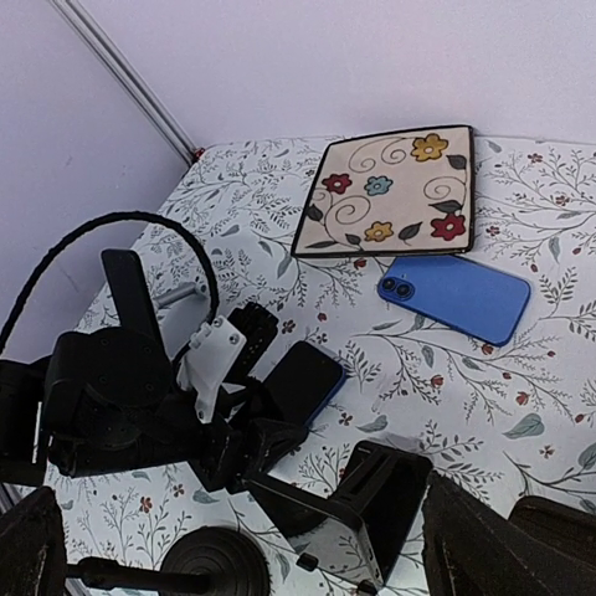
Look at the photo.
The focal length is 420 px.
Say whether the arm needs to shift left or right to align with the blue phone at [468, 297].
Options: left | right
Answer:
right
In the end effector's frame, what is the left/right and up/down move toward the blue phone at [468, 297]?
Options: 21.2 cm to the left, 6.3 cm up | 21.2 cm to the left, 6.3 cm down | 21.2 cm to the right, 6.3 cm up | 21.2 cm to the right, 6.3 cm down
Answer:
21.2 cm to the right, 6.3 cm down
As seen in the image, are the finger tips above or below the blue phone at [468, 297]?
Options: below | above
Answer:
below
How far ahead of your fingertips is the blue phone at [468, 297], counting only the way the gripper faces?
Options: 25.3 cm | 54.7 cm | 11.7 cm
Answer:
25.3 cm
